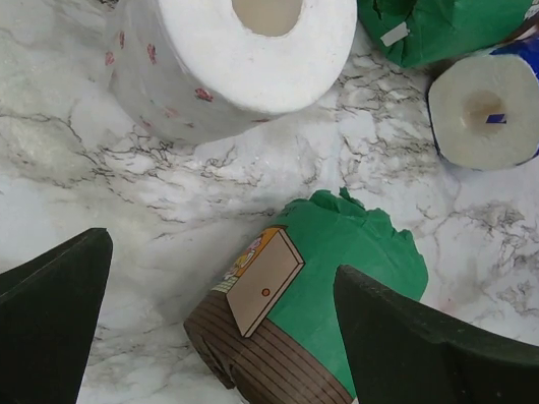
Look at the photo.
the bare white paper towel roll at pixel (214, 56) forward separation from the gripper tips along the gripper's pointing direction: 8.6 cm
